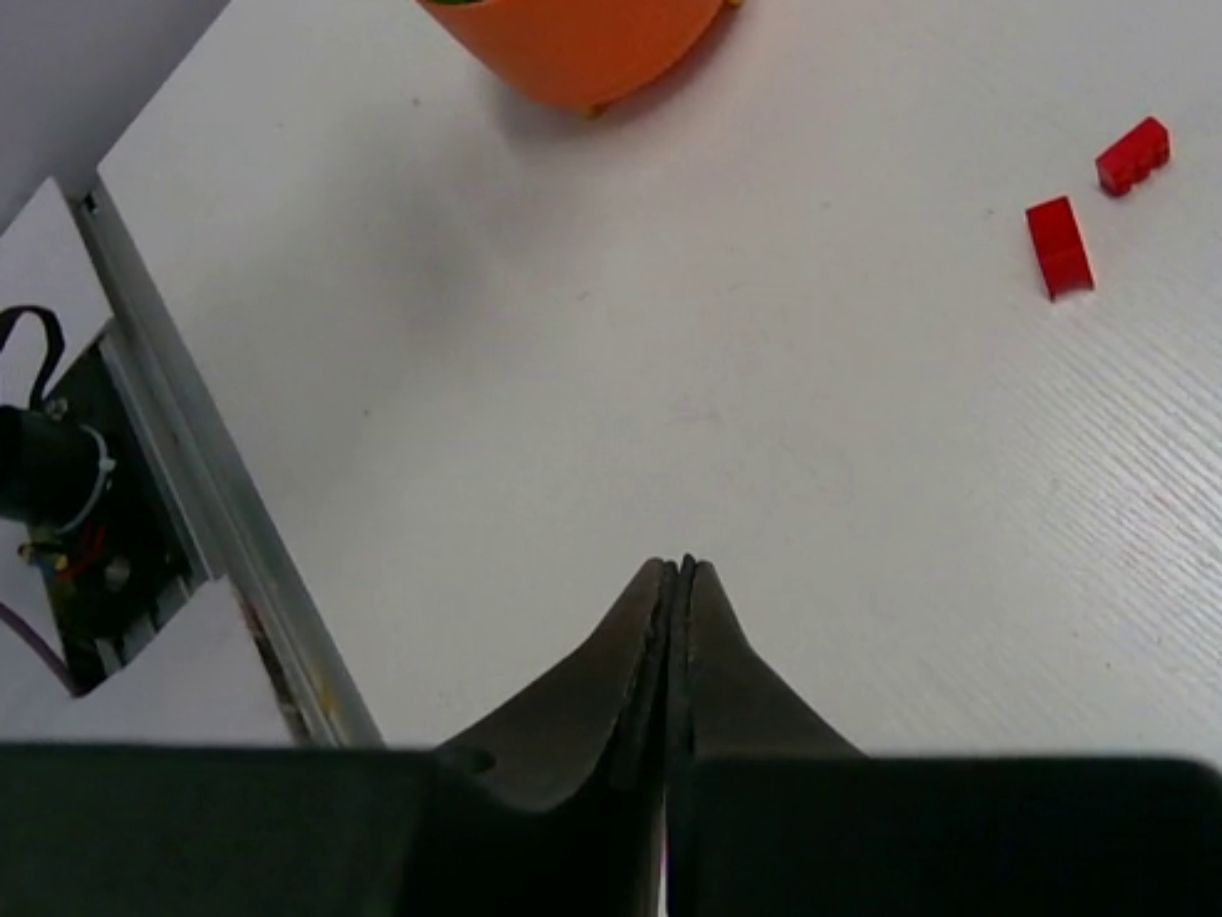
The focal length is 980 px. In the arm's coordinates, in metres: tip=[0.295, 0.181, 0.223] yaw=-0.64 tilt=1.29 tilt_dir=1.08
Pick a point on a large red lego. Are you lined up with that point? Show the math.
Large red lego: at (1143, 150)
Going straight down, the gripper lands at: (971, 728)
Error right in the picture ≈ 0.081 m
Error up in the picture ≈ 0.193 m
Picture right, in the arm's axes = (cos(yaw), sin(yaw)) = (cos(-0.64), sin(-0.64)) = (0.802, -0.597)
Picture up, in the arm's axes = (-sin(yaw), cos(yaw)) = (0.597, 0.802)
Move = error right × picture right + error up × picture up = 0.081 × (0.802, -0.597) + 0.193 × (0.597, 0.802) = (0.180, 0.106) m
Goal = tip + move = (0.295, 0.181) + (0.180, 0.106) = (0.475, 0.287) m
Length of the move = √(0.180² + 0.106²) = 0.209 m
Lined up (within 0.02 m)? 0.209 ≥ 0.02, so no
